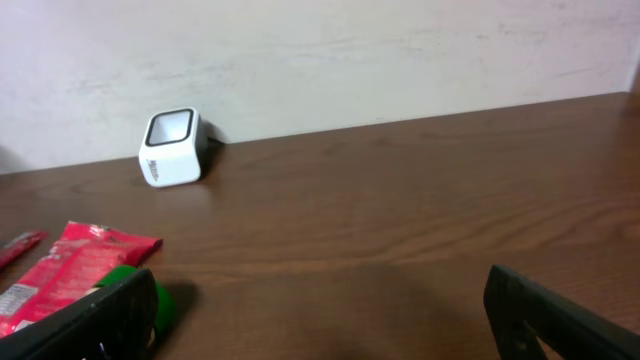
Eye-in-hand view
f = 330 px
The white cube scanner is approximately 101 mm in width.
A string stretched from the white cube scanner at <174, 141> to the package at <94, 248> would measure 202 mm.
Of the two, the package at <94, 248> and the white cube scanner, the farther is the white cube scanner.
